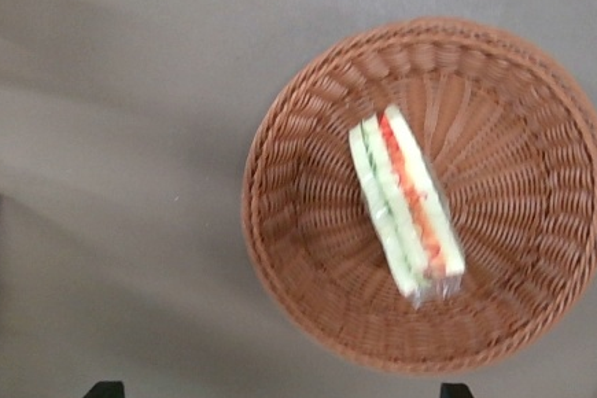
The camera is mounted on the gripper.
Which is the smaller object in reality, the sandwich near (405, 213) or the round reddish-brown basket near (295, 282)?
A. the sandwich
B. the round reddish-brown basket
A
Determine if the sandwich near (405, 213) sits right or left of the round reddish-brown basket near (295, 282) in the picture.
A. right
B. left
A
For the round reddish-brown basket near (295, 282) to reach the sandwich near (405, 213), which vertical direction in the image does it need to move?
A. down
B. up
B
